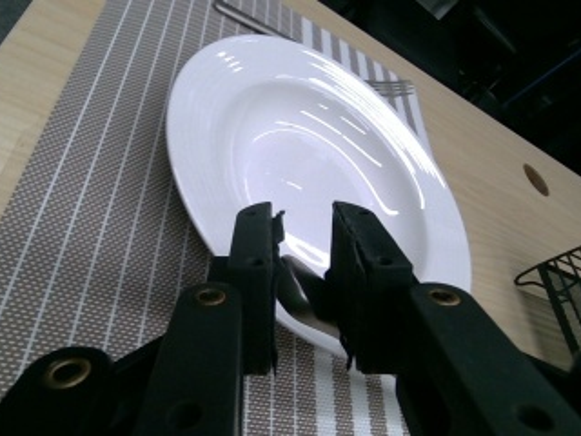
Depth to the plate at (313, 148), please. The distance from the camera to the plate at (313, 148) is 275 mm.
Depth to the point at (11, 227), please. The distance from the camera to the point at (11, 227) is 151 mm.
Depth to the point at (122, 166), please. The distance from the camera to the point at (122, 166) is 192 mm.
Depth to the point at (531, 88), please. The distance from the camera to the point at (531, 88) is 2280 mm.
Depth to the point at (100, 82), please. The distance from the camera to the point at (100, 82) is 209 mm.
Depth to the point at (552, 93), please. The distance from the camera to the point at (552, 93) is 2234 mm.
